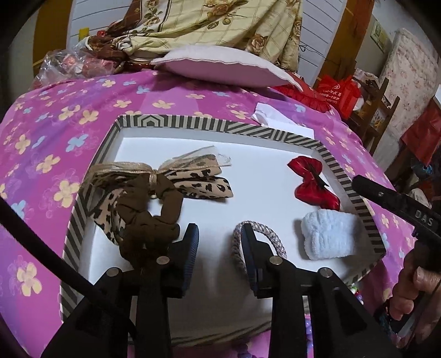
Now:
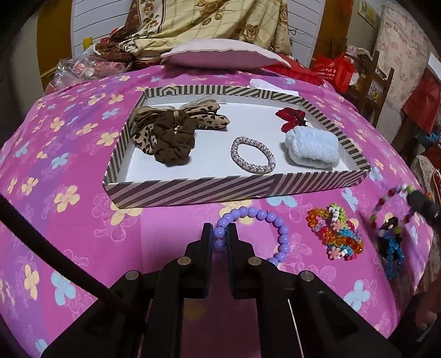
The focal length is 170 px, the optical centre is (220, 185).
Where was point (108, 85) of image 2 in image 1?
[89, 91]
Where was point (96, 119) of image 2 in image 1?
[59, 149]
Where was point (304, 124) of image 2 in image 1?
[322, 188]
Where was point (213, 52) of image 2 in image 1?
[216, 64]
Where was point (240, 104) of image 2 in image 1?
[245, 146]
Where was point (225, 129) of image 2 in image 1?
[225, 201]
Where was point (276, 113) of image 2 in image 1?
[289, 164]
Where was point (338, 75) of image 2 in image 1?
[343, 99]
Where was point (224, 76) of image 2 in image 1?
[226, 95]
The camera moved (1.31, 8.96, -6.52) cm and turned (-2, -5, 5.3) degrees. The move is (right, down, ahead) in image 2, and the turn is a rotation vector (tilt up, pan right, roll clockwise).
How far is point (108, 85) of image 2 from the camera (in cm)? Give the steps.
Same point in image 1: (89, 91)
Lens distortion: too large to triangulate
Estimated depth ~ 36.5 cm
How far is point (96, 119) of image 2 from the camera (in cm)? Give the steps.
Same point in image 1: (59, 149)
Lens distortion: too large to triangulate
Estimated depth ~ 24.5 cm
